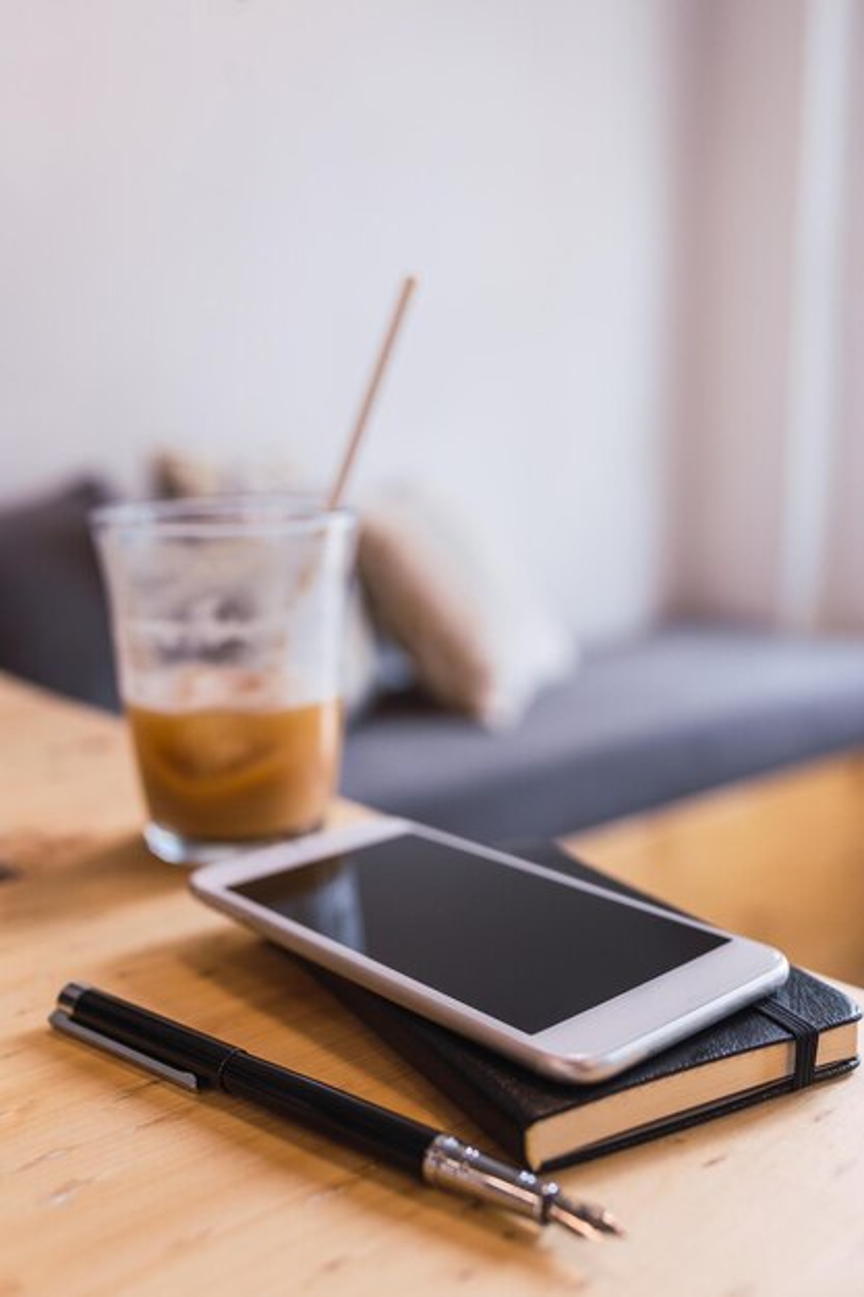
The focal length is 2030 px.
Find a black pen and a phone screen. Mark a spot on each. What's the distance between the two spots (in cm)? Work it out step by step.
Black pen: pixel (318, 1107), depth ≈ 42.4 cm
Phone screen: pixel (481, 929), depth ≈ 47.9 cm
Offset in the image plane ≈ 4.6 cm
Depth offset = 47.9 - 42.4 = 5.5 cm
Distance = √(offset in the image plane² + depth offset²) = √(4.6² + 5.5²) = 7.2 cm
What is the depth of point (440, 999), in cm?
44.3
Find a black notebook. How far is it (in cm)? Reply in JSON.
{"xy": [645, 1086], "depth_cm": 41.6}
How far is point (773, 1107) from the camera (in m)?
0.429
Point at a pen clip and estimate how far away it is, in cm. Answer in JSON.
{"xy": [123, 1051], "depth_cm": 45.7}
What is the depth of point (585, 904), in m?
0.488
